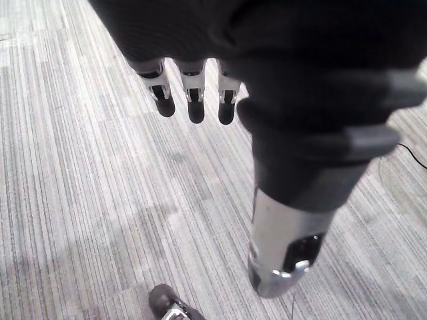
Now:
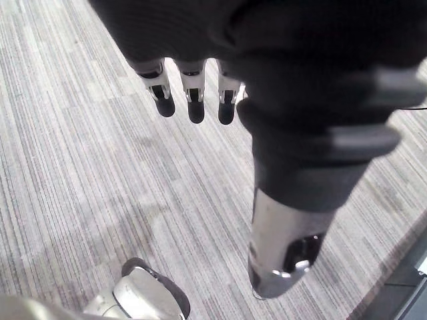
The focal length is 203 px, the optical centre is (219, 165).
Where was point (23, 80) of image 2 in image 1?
[64, 93]
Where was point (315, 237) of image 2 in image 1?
on the gripper
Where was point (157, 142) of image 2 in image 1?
[188, 158]
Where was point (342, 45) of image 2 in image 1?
on the gripper
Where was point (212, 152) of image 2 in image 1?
[245, 170]
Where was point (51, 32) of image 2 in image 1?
[91, 47]
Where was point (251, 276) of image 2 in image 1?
on the gripper
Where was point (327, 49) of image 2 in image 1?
on the gripper
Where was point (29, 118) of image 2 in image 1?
[67, 130]
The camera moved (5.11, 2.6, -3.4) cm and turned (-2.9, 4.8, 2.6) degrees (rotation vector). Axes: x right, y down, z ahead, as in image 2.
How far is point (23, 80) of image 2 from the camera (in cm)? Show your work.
In image 1: (64, 93)
Lens distortion: small
Corrected for the turn = (64, 93) rotated by (2.9, -4.8, -2.6) degrees = (28, 84)
Disparity in x = 28 - 23 = 5 px, too small to triangulate
Depth ≈ 62.1 cm
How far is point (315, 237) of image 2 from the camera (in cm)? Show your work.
In image 1: it moves with the camera, so can't triangulate
Depth ≈ 9.2 cm
